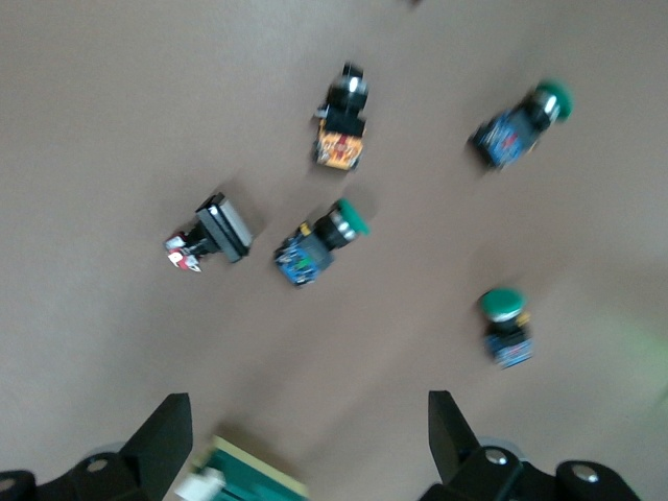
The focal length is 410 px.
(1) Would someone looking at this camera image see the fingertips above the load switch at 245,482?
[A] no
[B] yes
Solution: B
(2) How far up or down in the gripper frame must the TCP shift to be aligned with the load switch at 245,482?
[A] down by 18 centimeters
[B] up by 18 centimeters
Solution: A
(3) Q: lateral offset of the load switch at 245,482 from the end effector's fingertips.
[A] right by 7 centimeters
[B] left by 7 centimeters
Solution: B
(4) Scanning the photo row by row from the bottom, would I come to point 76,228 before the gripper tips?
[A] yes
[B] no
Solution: B
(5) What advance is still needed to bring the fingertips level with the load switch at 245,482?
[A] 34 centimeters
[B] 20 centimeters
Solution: B
